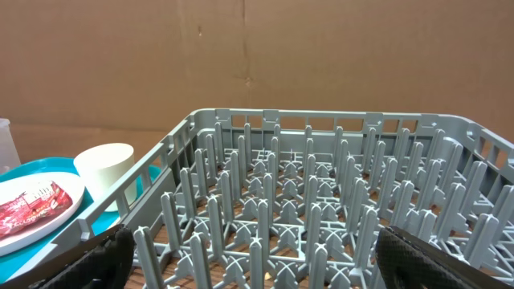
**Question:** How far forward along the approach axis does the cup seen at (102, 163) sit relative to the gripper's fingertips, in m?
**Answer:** 0.245 m ahead.

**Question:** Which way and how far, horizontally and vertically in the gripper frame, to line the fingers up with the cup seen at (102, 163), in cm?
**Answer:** The gripper should go 21.5 cm to the left and 10.5 cm down.

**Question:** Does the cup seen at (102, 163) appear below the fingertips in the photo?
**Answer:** No.

